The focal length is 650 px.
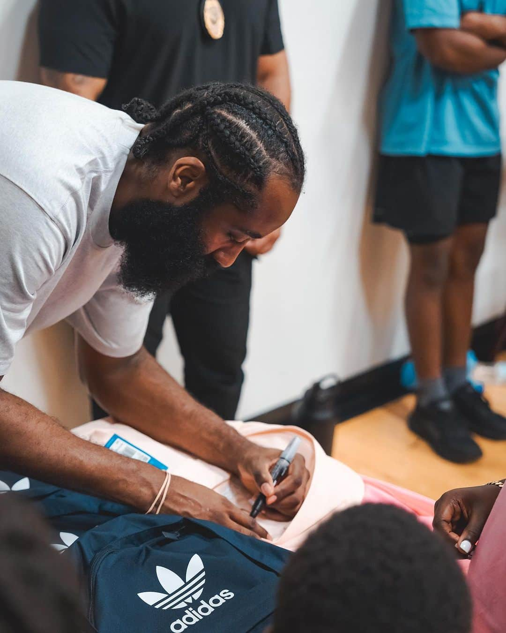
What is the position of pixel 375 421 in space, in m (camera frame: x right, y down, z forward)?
(0.46, 0.39, 2.43)

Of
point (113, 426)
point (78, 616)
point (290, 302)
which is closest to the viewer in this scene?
point (78, 616)

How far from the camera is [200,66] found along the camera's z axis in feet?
4.63

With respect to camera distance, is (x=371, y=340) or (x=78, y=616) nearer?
(x=78, y=616)

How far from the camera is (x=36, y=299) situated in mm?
1029

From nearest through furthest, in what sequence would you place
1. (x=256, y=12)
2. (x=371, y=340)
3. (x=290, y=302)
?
(x=256, y=12), (x=290, y=302), (x=371, y=340)

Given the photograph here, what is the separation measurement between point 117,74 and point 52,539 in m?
1.13

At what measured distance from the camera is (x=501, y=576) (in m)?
0.73

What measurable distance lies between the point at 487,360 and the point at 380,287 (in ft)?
2.74

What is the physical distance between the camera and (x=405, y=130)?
2.00m

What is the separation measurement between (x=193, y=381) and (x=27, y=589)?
1.37 meters

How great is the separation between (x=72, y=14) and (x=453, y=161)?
1229 millimetres

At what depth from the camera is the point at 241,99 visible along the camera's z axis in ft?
3.13

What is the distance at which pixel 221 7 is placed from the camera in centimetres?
139

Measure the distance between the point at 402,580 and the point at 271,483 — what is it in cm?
63

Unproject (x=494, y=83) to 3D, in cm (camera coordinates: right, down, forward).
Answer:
(72, -70, 195)

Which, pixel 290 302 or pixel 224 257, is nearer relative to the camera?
pixel 224 257

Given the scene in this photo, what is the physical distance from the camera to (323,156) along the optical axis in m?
2.02

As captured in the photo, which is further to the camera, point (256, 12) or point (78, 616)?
point (256, 12)

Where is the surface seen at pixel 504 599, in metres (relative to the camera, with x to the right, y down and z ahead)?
(0.28, 0.31, 0.72)

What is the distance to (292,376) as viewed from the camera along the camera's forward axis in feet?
7.44

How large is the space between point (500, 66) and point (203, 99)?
1767 millimetres

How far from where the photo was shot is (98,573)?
33.4 inches
